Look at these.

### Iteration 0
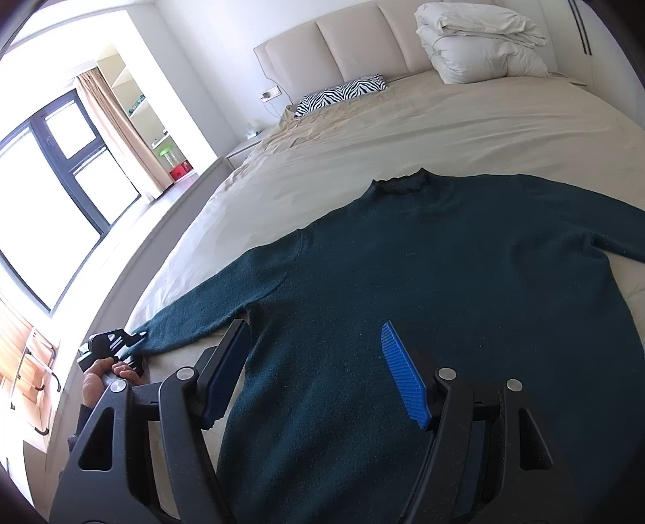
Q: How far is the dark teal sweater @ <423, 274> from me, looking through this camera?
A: 27.4 cm.

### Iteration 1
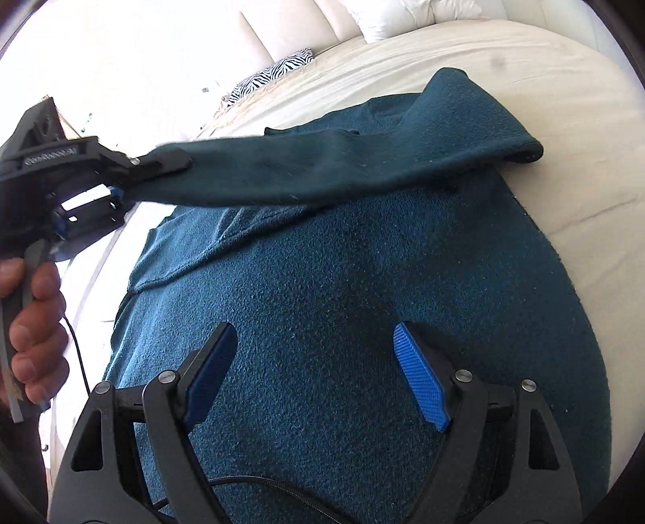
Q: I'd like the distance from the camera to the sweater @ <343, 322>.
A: 13.3 cm.
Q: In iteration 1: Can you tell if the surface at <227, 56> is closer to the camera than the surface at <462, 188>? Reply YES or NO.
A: NO.

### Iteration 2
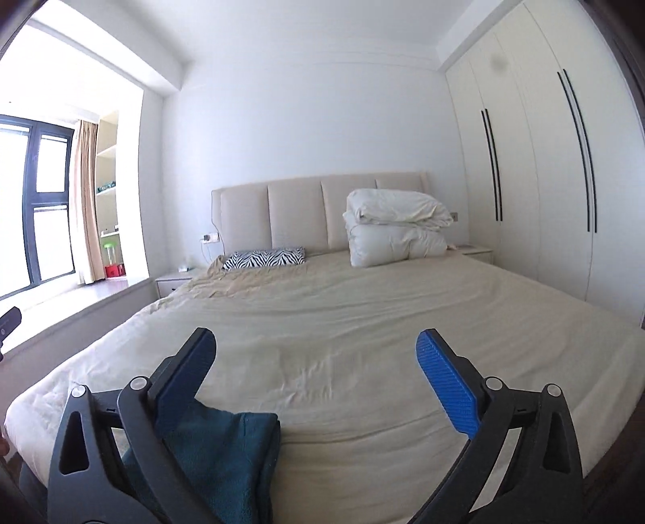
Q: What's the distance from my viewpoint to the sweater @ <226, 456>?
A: 26.8 cm.
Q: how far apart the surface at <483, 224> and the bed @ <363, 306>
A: 190.0 cm.
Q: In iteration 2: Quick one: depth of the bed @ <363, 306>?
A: 89.1 cm.
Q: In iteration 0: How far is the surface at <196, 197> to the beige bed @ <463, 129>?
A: 180.6 cm.
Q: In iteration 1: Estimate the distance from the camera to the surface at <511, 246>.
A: 10.9 cm.
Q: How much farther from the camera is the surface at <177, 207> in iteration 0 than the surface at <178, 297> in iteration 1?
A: 132.5 cm.
